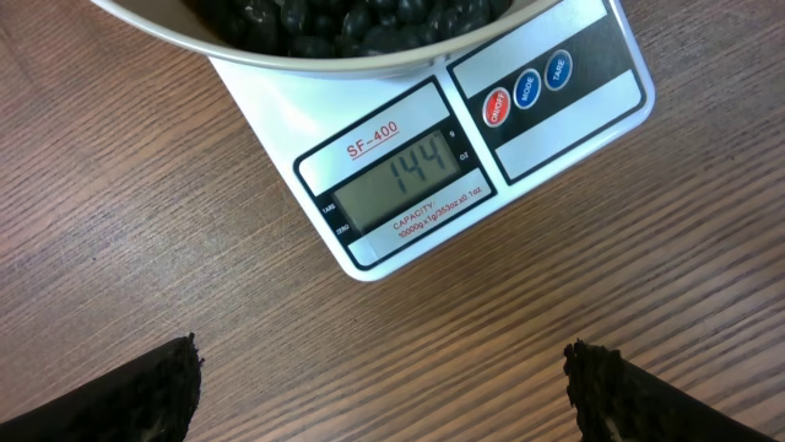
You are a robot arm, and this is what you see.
The length of the display at column 394, row 184 is about 5.0 centimeters.
From where the picture was taken, the scale at column 407, row 152 is about 16.3 centimeters away.
Side to side, the width of the display at column 394, row 184 is about 2.0 centimeters.
